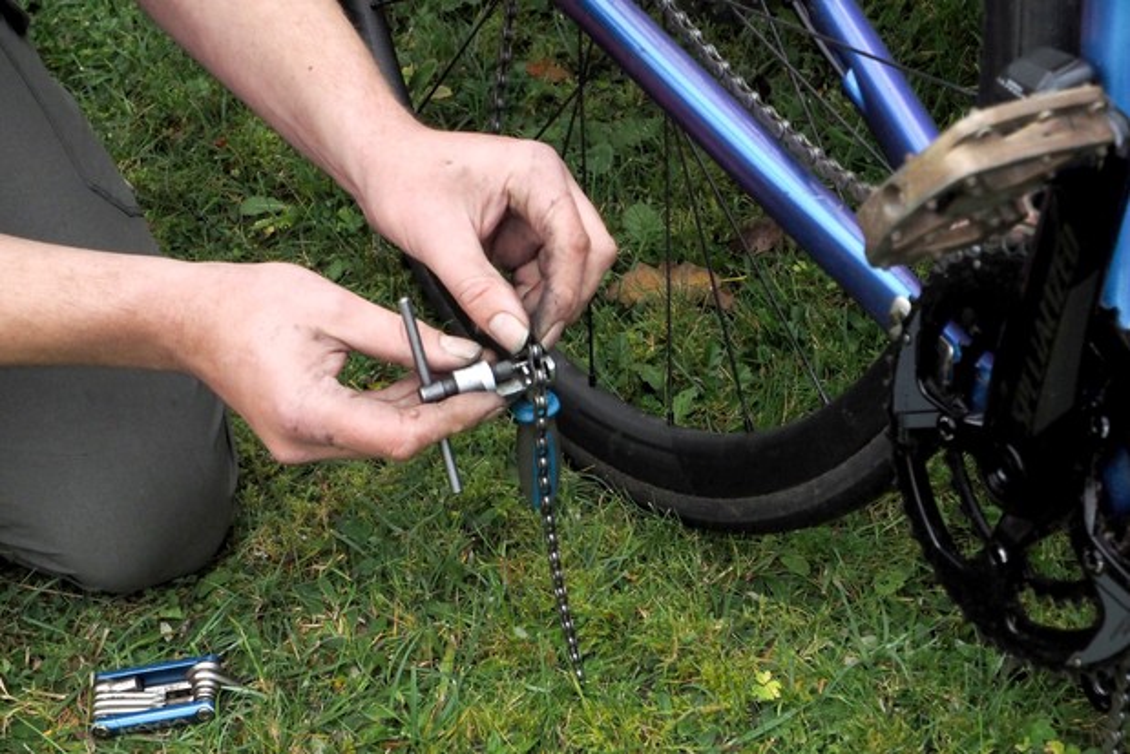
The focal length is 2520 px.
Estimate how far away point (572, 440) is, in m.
1.547
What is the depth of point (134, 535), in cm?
150.3
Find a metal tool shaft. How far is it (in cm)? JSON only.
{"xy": [426, 382], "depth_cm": 118.8}
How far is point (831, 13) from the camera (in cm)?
132.2
